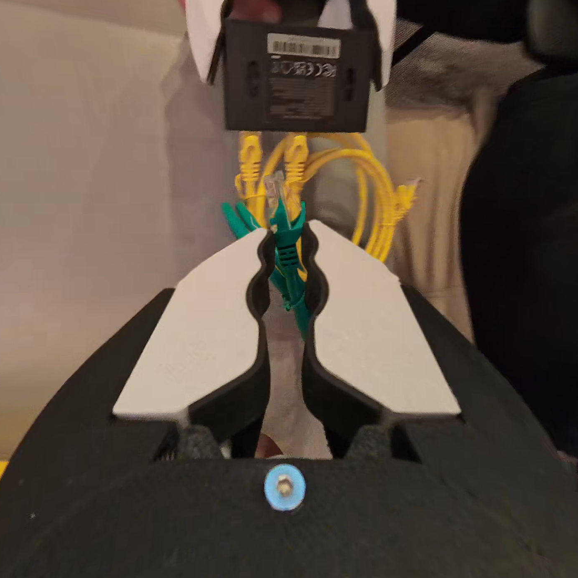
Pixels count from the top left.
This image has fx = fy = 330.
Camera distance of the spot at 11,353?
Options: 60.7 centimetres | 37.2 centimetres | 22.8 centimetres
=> 22.8 centimetres
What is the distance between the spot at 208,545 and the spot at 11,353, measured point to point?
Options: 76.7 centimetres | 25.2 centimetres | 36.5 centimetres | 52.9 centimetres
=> 25.2 centimetres
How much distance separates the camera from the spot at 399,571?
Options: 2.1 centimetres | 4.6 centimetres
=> 4.6 centimetres
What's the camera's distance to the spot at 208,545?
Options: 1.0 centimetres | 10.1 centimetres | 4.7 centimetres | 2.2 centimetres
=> 4.7 centimetres
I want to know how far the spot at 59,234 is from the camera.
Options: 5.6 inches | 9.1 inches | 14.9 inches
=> 9.1 inches
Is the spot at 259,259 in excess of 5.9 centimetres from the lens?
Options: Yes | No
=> Yes
